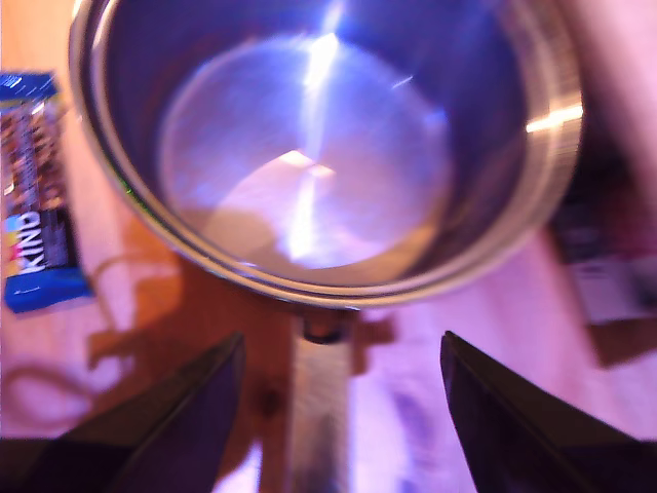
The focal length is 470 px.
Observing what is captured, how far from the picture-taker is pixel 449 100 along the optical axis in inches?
13.49

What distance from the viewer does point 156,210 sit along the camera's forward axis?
0.195m

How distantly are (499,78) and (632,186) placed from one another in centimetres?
10.8

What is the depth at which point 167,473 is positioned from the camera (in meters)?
0.086

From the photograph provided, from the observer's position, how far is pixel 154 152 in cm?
31.8

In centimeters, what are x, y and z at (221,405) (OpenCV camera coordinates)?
(-2.7, 3.7, 11.0)

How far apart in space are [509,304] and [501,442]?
0.266 meters

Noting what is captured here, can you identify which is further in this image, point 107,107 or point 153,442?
point 107,107

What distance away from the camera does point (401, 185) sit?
352 millimetres

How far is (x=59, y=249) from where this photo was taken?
292 millimetres

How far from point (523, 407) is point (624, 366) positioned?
31.7 cm

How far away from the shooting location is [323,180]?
34.2cm

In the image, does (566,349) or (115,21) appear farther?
(566,349)

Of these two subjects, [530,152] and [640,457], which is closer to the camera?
[640,457]

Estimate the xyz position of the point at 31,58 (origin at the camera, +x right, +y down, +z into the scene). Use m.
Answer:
(-0.213, -0.133, 0.329)

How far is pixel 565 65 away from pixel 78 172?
0.303 m

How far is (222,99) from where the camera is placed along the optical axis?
34.3 cm

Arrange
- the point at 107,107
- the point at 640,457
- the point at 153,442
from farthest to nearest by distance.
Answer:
the point at 107,107
the point at 153,442
the point at 640,457

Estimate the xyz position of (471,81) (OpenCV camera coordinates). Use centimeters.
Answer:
(9.2, -11.0, 31.4)

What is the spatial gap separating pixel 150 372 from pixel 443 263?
7.55 inches

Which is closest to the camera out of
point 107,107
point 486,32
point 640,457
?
point 640,457

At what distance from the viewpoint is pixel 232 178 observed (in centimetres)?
33.0

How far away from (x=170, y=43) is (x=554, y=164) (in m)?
0.239
